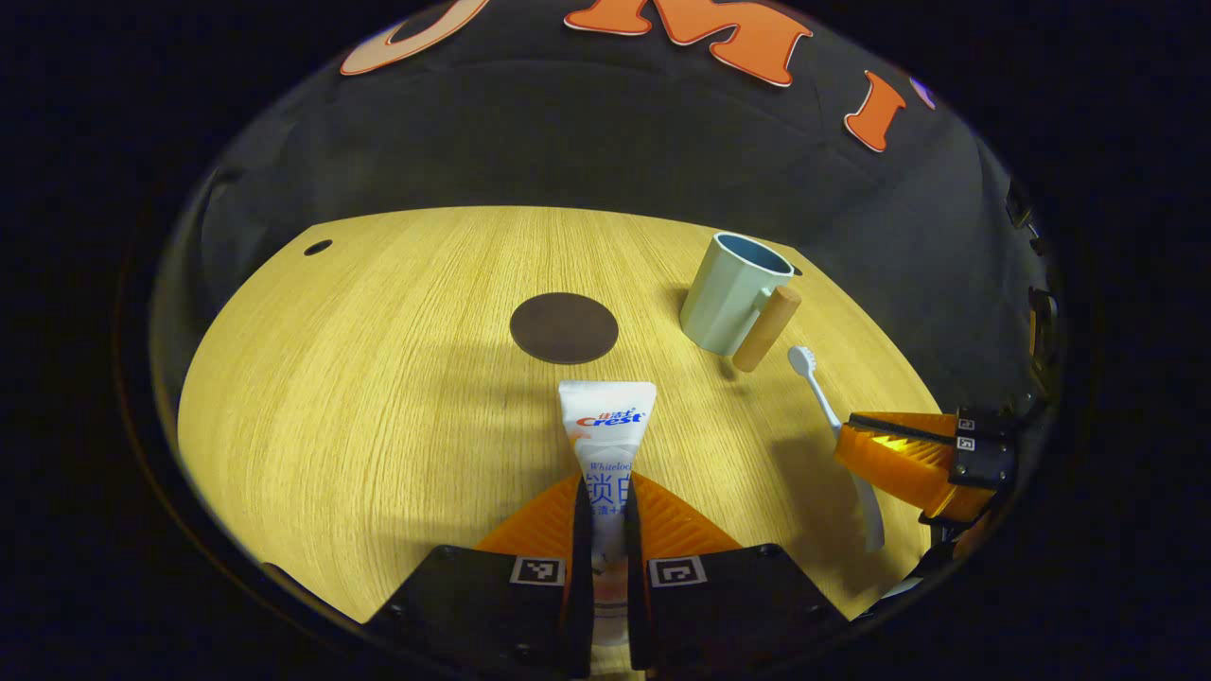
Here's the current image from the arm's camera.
How far back from the lens is the coaster?
around 0.270 meters

How far back from the lens is the toothpaste?
around 0.124 meters

Measured side to side, is the coaster larger than 0.2 meters?
no

